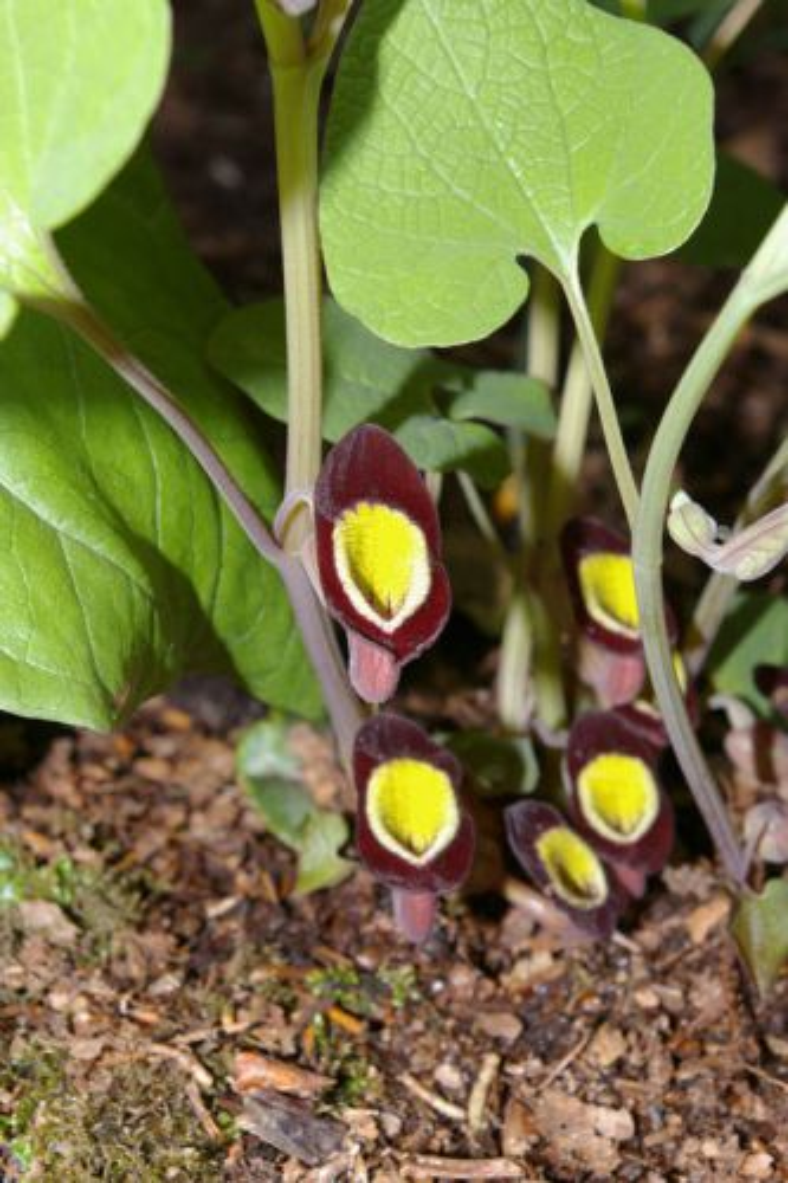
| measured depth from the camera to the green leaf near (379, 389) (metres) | 0.452 |
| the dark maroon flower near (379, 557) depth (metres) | 0.404 |
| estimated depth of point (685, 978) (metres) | 0.472 |
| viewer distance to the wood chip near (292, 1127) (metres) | 0.433 |
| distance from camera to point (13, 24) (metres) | 0.364 |
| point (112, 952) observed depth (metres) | 0.469 |
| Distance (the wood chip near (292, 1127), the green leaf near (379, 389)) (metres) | 0.126 |
